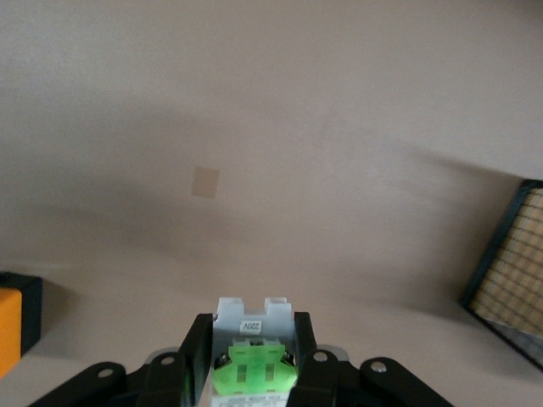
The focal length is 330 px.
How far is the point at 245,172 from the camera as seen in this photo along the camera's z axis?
1.075 ft

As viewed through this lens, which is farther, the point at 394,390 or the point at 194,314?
the point at 194,314

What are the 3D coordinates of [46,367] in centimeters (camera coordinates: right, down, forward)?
(-25.0, 17.6, 35.8)

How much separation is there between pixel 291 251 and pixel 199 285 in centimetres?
10.4

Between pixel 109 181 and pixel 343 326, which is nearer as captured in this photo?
pixel 109 181

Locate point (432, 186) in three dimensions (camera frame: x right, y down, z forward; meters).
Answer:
(0.166, -0.022, 0.344)

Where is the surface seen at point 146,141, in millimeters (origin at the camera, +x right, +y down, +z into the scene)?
(-123, -63, 314)

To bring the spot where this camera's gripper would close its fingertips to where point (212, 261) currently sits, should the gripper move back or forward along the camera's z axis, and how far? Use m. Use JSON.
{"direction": "forward", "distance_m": 0.180}

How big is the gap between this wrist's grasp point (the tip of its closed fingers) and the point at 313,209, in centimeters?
19.3

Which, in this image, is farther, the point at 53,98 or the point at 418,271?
the point at 418,271

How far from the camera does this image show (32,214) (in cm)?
32.2

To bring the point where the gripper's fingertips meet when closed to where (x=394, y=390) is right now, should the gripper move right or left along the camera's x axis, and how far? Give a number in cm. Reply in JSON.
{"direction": "right", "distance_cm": 4.6}

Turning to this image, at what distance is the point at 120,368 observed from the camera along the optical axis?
11.0cm

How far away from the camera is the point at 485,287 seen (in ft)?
1.176

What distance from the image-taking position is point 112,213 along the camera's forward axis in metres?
0.327

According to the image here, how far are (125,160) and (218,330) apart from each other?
233 millimetres

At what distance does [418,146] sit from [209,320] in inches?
10.98

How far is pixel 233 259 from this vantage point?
0.346m

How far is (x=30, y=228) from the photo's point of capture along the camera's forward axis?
324 mm

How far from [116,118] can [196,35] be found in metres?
0.107

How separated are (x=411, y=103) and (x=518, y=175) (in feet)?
0.475

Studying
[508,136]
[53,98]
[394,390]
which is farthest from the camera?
[508,136]

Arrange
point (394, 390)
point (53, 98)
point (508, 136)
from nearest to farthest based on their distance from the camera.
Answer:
1. point (394, 390)
2. point (53, 98)
3. point (508, 136)

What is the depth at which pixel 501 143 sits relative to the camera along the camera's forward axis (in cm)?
33.9

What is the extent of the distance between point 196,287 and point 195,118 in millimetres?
175

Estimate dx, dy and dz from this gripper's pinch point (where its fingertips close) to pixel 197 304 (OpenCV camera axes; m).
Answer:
(-0.073, 0.043, 0.189)

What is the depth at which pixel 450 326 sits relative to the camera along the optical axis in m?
0.382
